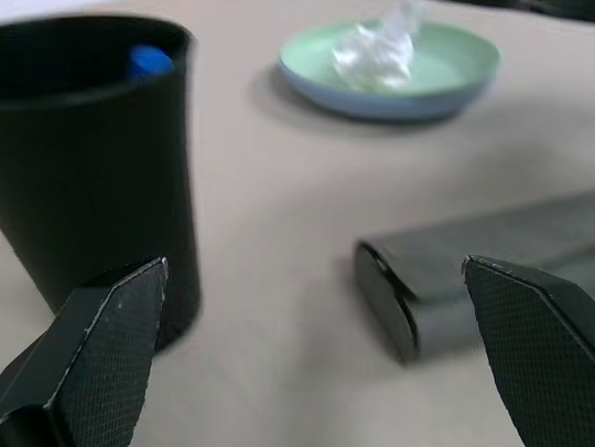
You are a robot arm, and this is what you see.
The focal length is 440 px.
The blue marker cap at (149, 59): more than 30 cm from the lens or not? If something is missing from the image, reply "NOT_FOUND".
No
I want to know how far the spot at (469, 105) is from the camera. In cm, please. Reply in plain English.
Roughly 35.4 cm from the viewpoint.
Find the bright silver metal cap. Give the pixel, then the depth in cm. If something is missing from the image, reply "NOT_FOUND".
NOT_FOUND
